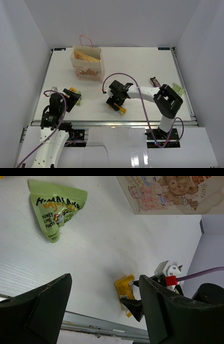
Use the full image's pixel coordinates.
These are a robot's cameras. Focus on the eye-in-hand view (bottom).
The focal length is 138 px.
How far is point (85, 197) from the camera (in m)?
0.238
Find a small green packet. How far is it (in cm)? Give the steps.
Location: (56, 211)
Edges: (47, 239), (58, 184)
Size in the image = sqrt((58 - 47)^2 + (239 - 184)^2) = 56 px
Real size: about 9.0 cm
Depth = focal length * real size / size in the image = 138 * 9.0 / 56 = 22.2 cm
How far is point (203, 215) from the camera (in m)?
0.786
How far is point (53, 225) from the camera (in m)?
0.216
